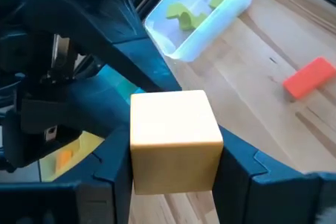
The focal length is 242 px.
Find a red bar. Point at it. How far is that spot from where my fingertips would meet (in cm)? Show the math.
Where the fingertips would meet: at (167, 131), depth ≈ 10.9 cm
Red bar: at (311, 76), depth ≈ 33.2 cm
Ahead = object depth − fingertip depth = 33.2 − 10.9 = 22.3 cm
Right of the fingertips ≈ 22.0 cm
Down from the fingertips ≈ -3.7 cm
Distance = √(ahead² + right² + down²) = √(22.3² + 22.0² + (-3.7)²) = 31.5 cm
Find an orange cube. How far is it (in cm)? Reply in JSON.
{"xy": [175, 139], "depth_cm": 8.1}
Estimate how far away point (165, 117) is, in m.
0.09
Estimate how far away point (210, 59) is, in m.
0.47
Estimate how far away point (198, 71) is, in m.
0.47
